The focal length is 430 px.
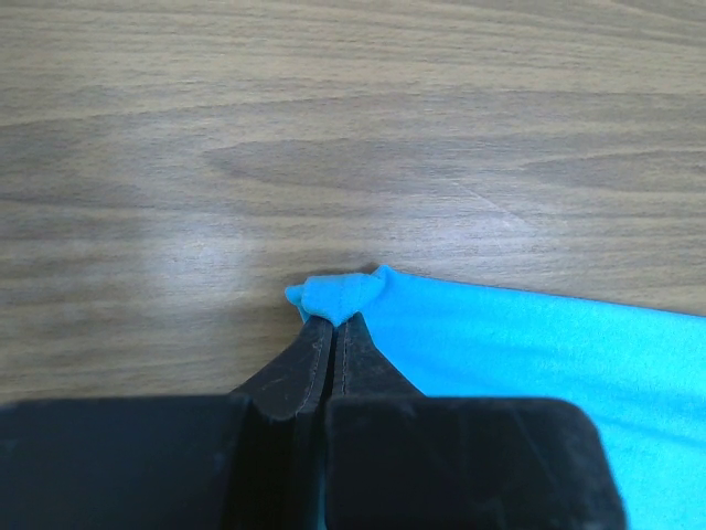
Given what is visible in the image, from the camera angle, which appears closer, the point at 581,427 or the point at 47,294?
the point at 581,427

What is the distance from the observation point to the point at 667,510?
0.583 ft

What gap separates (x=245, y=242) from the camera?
14.7 centimetres

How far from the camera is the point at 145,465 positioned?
3.1 cm

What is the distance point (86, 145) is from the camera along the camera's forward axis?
136 mm

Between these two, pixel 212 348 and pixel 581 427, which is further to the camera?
pixel 212 348

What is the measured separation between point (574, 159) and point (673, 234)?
0.178 feet

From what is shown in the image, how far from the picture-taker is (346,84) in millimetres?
147

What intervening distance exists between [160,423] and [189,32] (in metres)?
0.14

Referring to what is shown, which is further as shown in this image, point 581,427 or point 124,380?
point 124,380

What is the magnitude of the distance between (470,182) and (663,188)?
0.269 feet

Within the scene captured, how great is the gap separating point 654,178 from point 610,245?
3.2 cm

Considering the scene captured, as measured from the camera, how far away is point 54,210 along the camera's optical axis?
0.14 m

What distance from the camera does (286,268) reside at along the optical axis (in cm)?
15.0

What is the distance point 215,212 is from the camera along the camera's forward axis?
5.69 inches

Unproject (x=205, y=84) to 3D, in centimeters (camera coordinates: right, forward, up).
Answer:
(-4.9, 14.0, 6.1)

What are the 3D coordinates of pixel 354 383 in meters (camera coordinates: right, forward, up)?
(0.000, 0.083, -0.022)

